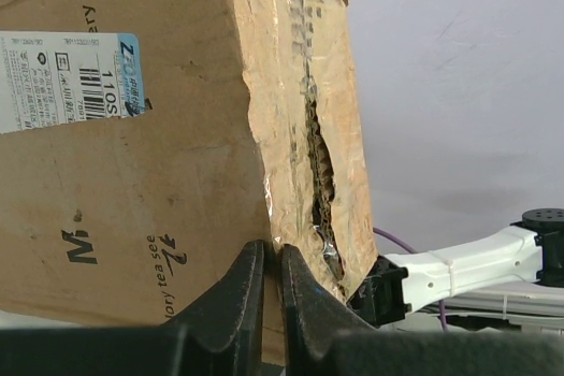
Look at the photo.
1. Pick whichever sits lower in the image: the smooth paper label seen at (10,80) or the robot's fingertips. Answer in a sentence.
The robot's fingertips are lower in the image.
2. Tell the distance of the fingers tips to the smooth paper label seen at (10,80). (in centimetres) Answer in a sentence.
Measured at the fingertips, my distance to the smooth paper label seen at (10,80) is 13.1 centimetres.
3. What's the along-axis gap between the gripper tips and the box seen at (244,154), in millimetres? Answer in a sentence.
The forward distance from the fingertips along the gripper's pointing direction to the box seen at (244,154) is 16 millimetres.
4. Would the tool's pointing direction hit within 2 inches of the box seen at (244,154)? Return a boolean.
True
